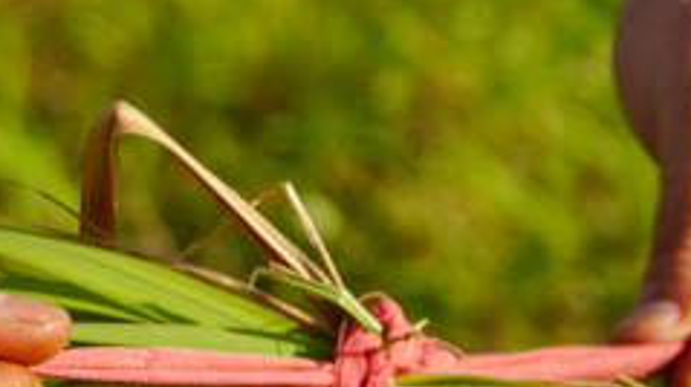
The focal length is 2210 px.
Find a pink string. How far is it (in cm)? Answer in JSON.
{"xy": [354, 365], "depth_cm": 48.9}
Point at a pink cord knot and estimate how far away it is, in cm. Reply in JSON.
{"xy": [383, 362], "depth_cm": 49.0}
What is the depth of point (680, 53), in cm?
55.1
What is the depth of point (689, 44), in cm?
54.9
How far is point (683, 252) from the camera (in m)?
0.54
